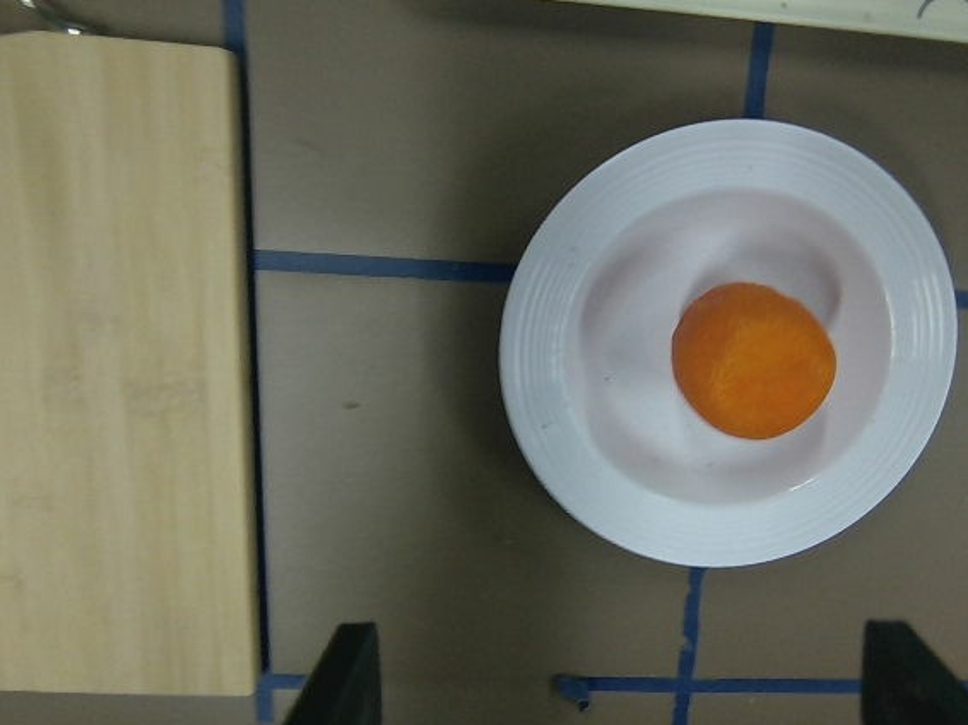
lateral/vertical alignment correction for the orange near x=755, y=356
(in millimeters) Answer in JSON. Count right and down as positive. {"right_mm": 73, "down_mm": -38}
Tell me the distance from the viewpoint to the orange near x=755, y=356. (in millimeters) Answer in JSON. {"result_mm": 340}
